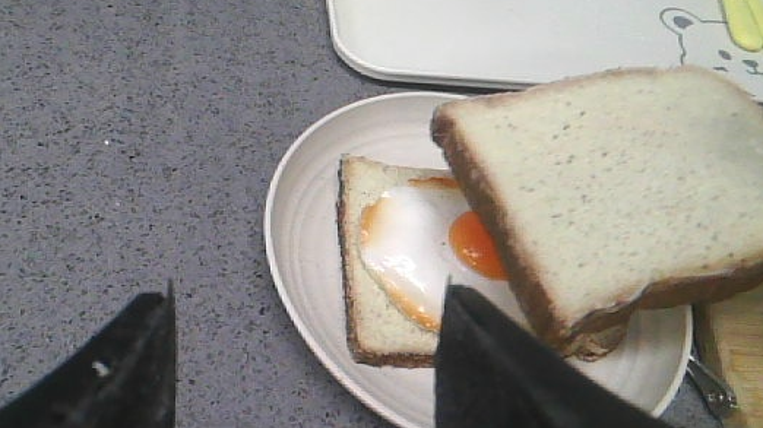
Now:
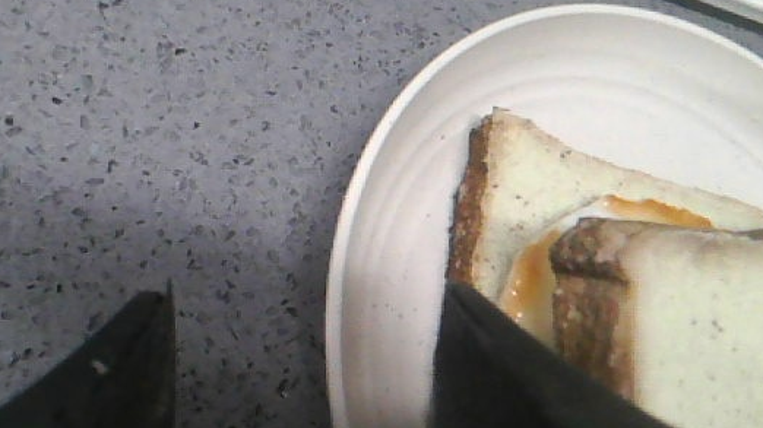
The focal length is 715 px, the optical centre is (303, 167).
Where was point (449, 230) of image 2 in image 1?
[336, 221]
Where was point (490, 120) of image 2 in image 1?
[341, 160]
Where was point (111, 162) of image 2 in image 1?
[151, 227]
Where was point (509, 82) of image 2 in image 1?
[352, 145]
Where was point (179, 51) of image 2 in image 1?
[174, 171]
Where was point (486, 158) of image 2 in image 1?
[342, 178]
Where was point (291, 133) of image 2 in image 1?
[241, 196]
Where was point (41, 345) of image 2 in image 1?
hidden
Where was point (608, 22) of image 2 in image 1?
[394, 103]
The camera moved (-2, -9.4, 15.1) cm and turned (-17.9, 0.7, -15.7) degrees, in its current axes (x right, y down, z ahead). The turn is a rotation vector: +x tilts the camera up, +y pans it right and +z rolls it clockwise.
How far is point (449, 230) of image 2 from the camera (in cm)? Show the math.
In image 1: (336, 221)
Lens distortion: small
With the camera's turn undone = (336, 221) rotated by (17.9, -0.7, 15.7) degrees = (343, 3)
Shift in y = 3 − 230 = -227 px
Pixels from centre = 3 − 167 = -164 px
Depth = (focal length × move down − pixels from centre × move ahead) / shift = (715 × (-9.4) − (-164) × 15.1) / (-227) = (-6721 − (-2476.4)) / (-227) = -4244.6 / (-227) = 18.7 cm
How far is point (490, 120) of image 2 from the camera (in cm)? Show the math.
In image 1: (341, 160)
Lens distortion: small
With the camera's turn undone = (341, 160) rotated by (17.9, -0.7, 15.7) degrees = (366, -58)
Shift in y = -58 − 120 = -178 px
Pixels from centre = -58 − 167 = -225 px
Depth = (focal length × move down − pixels from centre × move ahead) / shift = (715 × (-9.4) − (-225) × 15.1) / (-178) = (-6721 − (-3397.5)) / (-178) = -3323.5 / (-178) = 18.7 cm
